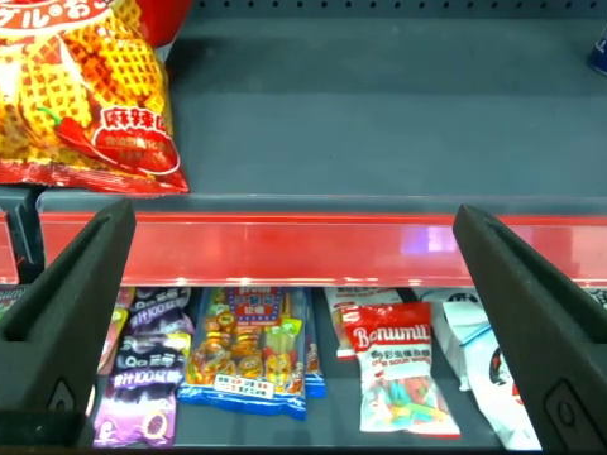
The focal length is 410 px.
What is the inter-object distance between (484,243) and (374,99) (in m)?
0.209

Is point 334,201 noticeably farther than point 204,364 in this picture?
No

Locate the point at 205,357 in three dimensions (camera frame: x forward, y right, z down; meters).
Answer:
(0.516, -0.124, 0.165)

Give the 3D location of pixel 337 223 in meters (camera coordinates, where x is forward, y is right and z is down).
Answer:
(0.208, 0.016, -0.002)

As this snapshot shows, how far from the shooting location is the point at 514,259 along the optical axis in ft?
0.336

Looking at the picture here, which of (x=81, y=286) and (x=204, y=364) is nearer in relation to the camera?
(x=81, y=286)

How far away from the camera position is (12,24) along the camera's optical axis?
0.178m

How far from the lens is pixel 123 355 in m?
0.546

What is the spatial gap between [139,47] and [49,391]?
191mm

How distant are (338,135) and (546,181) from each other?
0.117 metres

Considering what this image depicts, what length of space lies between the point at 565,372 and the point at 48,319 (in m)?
0.099

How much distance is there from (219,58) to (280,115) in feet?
0.347

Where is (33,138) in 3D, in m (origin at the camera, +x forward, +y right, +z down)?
(0.189, -0.130, -0.043)

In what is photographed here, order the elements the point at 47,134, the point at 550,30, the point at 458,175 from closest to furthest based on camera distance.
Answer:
the point at 47,134
the point at 458,175
the point at 550,30

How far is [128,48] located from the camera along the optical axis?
203 millimetres

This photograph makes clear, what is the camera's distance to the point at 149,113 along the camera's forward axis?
199mm

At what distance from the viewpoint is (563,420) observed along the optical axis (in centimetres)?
8.2

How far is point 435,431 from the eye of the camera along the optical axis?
0.504 m

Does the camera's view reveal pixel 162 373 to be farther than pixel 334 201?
Yes

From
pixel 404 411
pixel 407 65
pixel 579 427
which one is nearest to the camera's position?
pixel 579 427

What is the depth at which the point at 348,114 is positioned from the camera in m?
0.280

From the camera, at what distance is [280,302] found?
58.0 cm

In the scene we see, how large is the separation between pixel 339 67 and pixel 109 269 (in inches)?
11.10
